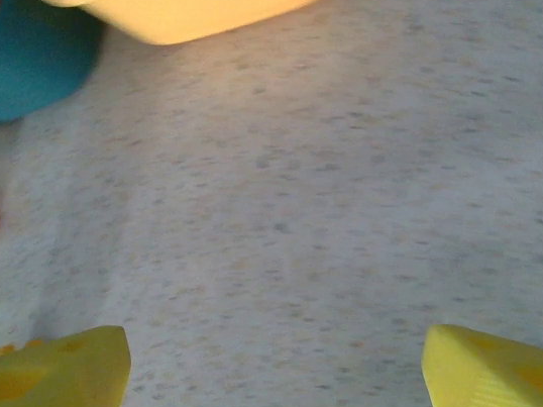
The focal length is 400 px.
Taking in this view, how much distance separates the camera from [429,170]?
155 millimetres

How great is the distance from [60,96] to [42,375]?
215 mm

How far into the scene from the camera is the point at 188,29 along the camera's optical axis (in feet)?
0.637

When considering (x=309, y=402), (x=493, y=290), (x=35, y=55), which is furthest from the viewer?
(x=35, y=55)

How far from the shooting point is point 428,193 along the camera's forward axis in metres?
0.154

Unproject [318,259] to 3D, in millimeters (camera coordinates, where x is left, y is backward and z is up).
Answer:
(-20, -169, -24)

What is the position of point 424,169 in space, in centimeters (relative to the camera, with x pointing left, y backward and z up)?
(-6.0, -15.6, 1.4)

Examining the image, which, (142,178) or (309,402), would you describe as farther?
(142,178)

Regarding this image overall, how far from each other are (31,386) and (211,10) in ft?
0.537

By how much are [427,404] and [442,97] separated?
0.382 feet

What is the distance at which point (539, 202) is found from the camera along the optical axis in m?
0.138

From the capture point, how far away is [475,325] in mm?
141

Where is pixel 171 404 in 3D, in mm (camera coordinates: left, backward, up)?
(48, -189, -96)

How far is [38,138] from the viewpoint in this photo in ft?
0.855

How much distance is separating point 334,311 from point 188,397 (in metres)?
0.084

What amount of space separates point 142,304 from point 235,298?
0.182 ft

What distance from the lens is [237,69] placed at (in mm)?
200

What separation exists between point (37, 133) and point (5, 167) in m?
0.037

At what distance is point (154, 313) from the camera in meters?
0.200

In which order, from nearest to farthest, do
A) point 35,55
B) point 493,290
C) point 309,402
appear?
point 493,290 < point 309,402 < point 35,55

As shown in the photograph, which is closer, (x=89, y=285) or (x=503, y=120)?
(x=503, y=120)

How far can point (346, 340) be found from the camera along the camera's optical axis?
15.9 cm
